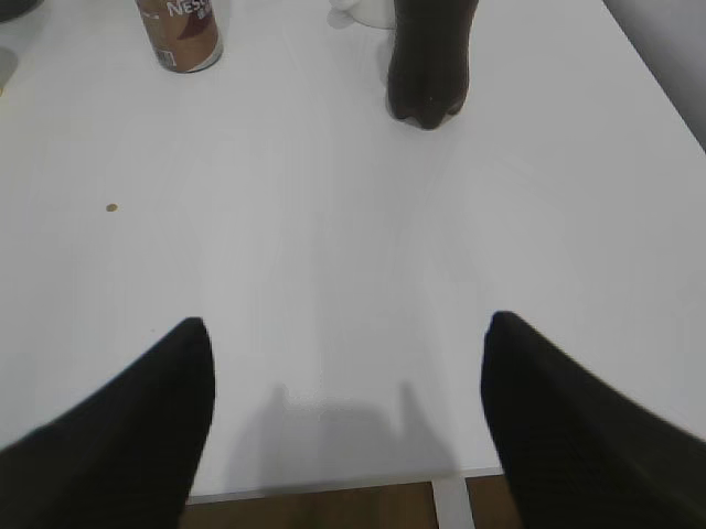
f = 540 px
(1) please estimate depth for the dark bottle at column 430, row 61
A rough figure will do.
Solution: 352 mm.
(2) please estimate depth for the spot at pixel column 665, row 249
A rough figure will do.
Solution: 332 mm.
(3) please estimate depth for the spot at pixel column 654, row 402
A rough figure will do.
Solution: 280 mm.
